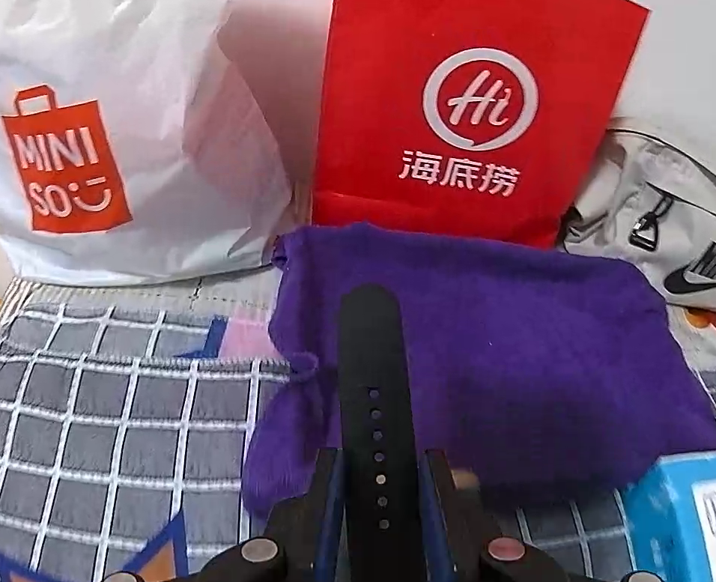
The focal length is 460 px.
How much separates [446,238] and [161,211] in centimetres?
22.4

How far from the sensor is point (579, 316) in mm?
385

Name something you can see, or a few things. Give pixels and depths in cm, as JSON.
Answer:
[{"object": "white miniso bag", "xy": [102, 73], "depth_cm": 19.6}, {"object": "black watch strap", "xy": [374, 425], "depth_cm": 12.4}, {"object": "grey checked bed cover", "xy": [102, 425], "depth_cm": 25.5}, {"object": "purple towel", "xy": [507, 365], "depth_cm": 33.5}]

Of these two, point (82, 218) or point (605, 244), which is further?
point (605, 244)

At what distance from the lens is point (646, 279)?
39.6 cm

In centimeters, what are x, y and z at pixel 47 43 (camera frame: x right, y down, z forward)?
(-16.2, -13.5, 17.5)

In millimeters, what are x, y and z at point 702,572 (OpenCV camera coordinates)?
(202, 158, 174)

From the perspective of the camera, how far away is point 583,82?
29.4 centimetres

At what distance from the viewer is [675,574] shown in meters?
0.188

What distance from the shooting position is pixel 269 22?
35.6 cm

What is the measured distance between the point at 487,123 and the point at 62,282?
0.353m

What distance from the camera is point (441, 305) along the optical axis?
36.8 cm

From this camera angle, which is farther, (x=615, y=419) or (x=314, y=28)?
(x=314, y=28)

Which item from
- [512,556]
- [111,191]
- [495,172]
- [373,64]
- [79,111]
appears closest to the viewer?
[512,556]

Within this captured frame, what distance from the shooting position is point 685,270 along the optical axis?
394 mm

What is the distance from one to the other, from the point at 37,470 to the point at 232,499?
13.3 cm

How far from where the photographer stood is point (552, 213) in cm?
38.2

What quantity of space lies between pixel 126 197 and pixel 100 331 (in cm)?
10.8
